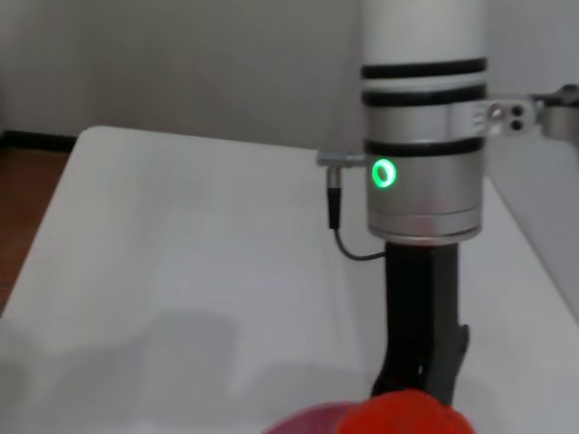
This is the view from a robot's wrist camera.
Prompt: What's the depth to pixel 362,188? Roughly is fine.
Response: 31 inches

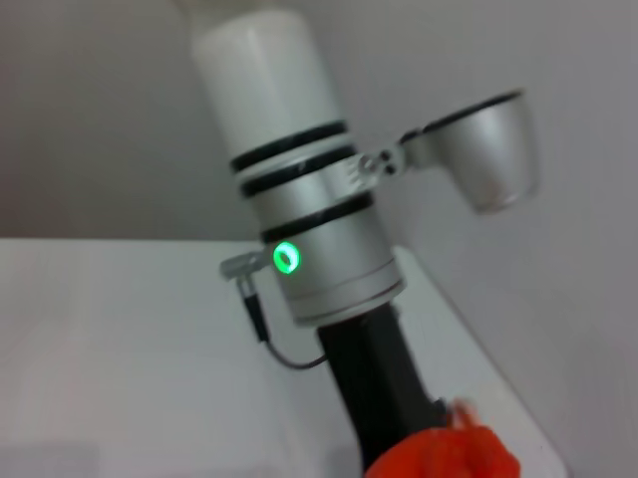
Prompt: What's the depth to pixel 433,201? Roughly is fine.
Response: 30 inches

